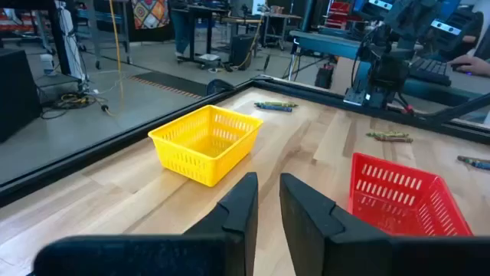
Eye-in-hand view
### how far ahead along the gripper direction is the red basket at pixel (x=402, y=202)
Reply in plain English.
The red basket at pixel (x=402, y=202): 19.6 centimetres.

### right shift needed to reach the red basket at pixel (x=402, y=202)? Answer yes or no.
yes

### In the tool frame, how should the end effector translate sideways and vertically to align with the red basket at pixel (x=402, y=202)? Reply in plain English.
The alignment correction needed for the red basket at pixel (x=402, y=202) in the gripper's own frame is 20.4 centimetres to the right and 14.1 centimetres down.

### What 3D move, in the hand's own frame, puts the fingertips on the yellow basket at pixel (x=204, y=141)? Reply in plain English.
Go 8.7 centimetres to the left, 9.7 centimetres down and 31.8 centimetres forward.

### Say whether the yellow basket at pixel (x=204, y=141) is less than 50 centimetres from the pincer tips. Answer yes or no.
yes

